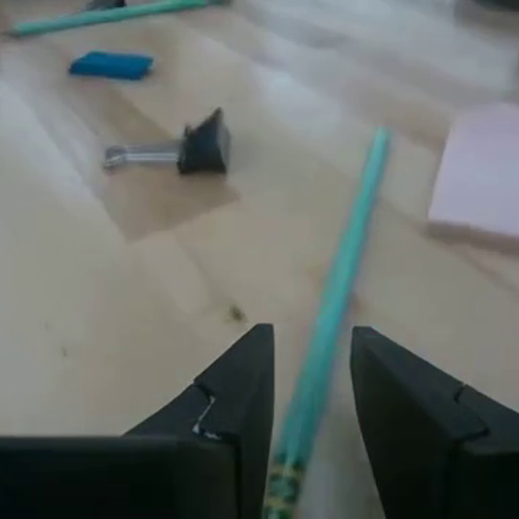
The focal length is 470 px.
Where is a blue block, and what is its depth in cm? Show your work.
Location: (100, 64)
Endpoints: (73, 62), (149, 68)
Span in the image = √((149 - 73)² + (68 - 62)²) = 76 px
True span ≈ 4.7 cm
Depth = focal length × true span / span in the image = 470 × 4.7 / 76 = 29.1 cm
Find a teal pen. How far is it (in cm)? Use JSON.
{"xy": [52, 28], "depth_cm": 34.8}
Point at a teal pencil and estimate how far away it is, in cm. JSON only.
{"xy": [307, 401], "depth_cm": 11.5}
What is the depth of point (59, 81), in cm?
27.4
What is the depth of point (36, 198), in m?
0.184
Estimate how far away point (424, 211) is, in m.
0.174
